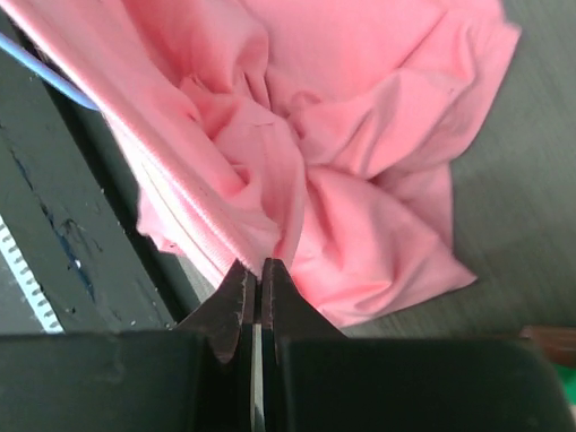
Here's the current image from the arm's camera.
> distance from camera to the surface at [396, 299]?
I'd estimate 285 mm.
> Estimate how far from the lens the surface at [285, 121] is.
About 255 mm from the camera.
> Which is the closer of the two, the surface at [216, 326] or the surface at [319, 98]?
The surface at [216, 326] is in front.
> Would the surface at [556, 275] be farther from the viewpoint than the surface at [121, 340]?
Yes.
